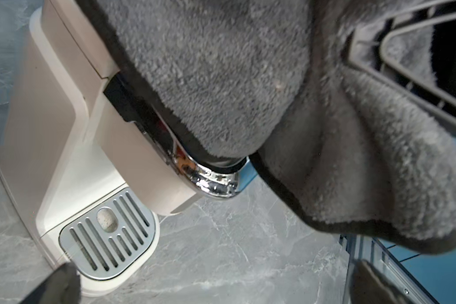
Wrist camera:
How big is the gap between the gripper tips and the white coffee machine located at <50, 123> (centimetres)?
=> 19 centimetres
